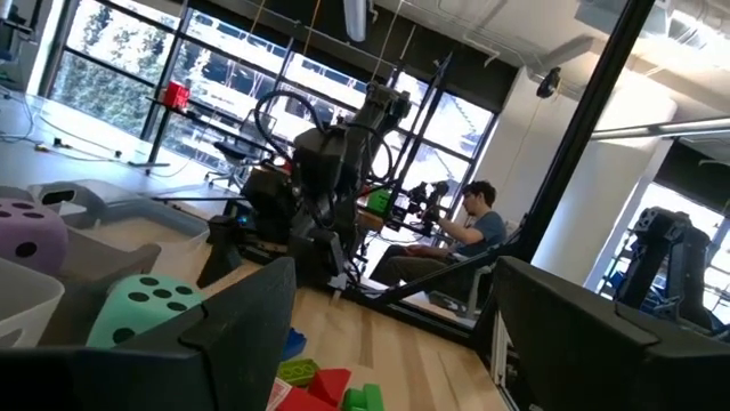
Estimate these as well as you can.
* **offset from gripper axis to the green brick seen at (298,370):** Left 4 inches and down 10 inches
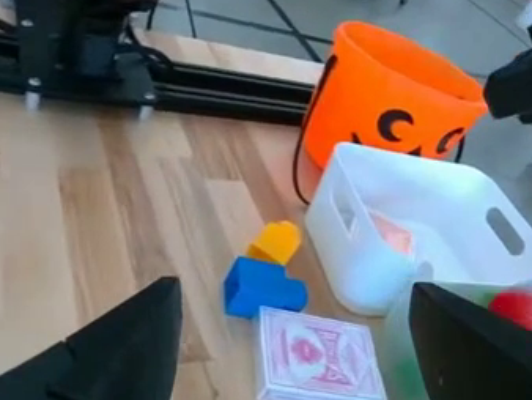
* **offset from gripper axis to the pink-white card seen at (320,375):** Right 1 inch and down 7 inches
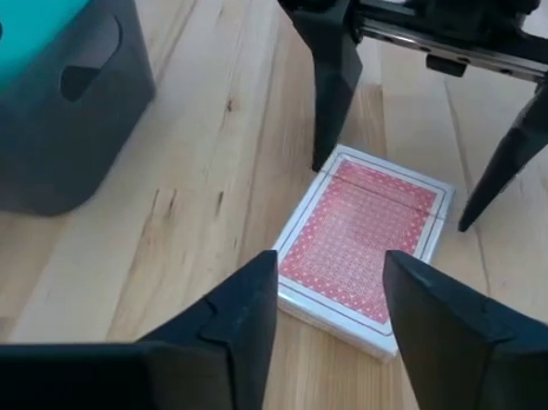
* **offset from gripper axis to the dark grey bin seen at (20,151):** Left 5 inches and up 1 inch
